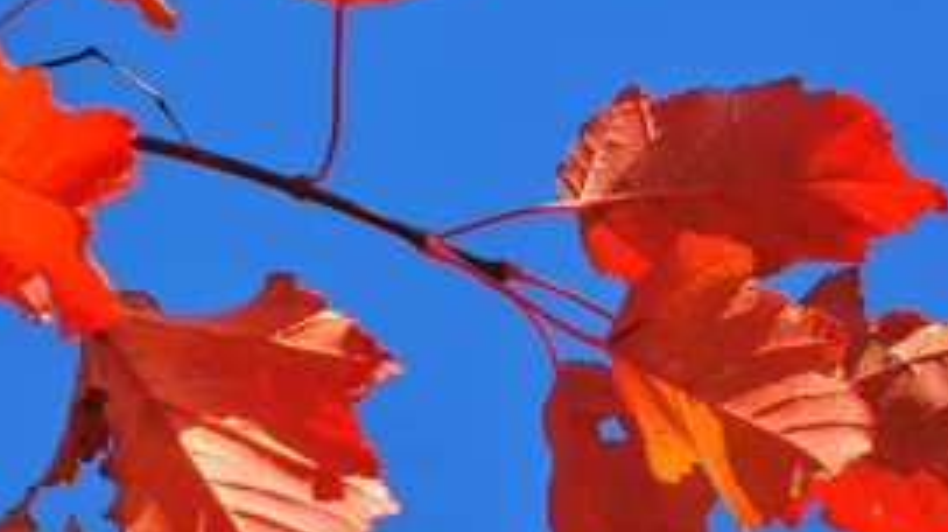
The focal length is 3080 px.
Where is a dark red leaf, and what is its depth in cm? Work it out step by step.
Location: (739, 176)
Opposite edges: (561, 176), (942, 190)
Size in the image = sqrt((942 - 561)**2 + (190 - 176)**2) = 381 px
Actual size ~ 5.4 cm
Distance = focal length * actual size / size in the image = 3080 * 5.4 / 381 = 43.7 cm
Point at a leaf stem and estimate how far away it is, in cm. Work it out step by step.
Location: (337, 64)
Opposite edges: (323, 180), (344, 1)
Size in the image = sqrt((344 - 323)**2 + (180 - 1)**2) = 180 px
Actual size ~ 2.4 cm
Distance = focal length * actual size / size in the image = 3080 * 2.4 / 180 = 41.1 cm
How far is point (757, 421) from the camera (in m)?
0.41
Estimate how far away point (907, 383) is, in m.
0.44
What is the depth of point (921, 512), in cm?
44.0
